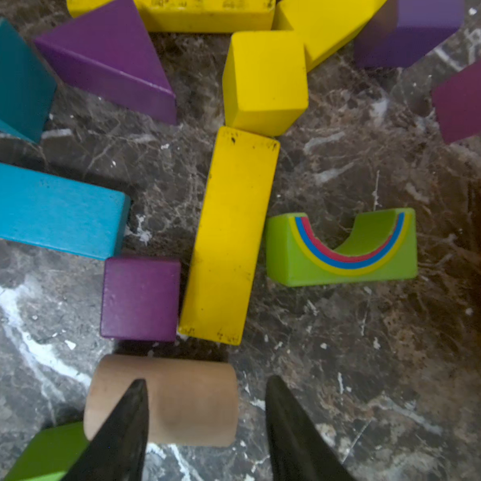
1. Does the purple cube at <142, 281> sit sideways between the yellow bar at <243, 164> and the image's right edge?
no
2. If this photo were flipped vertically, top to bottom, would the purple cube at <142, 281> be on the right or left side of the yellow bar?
left
